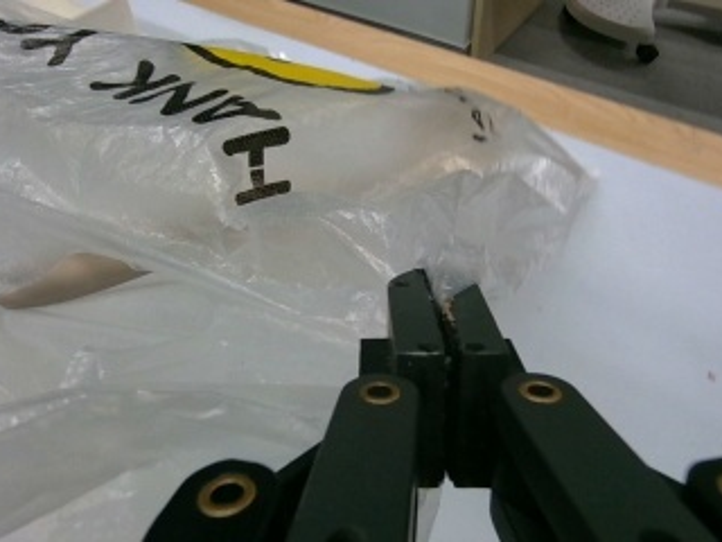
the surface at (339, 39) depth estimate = 20.9 inches
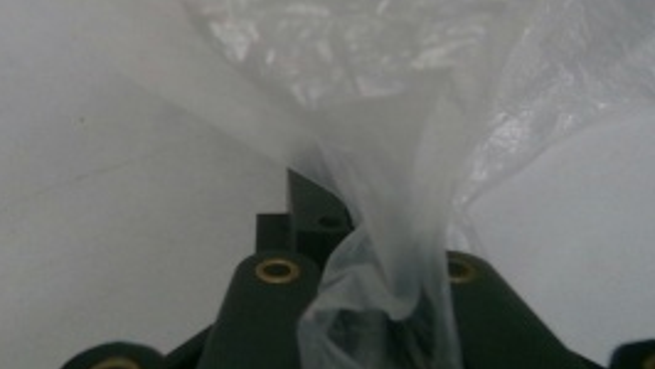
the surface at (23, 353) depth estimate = 3.7 inches
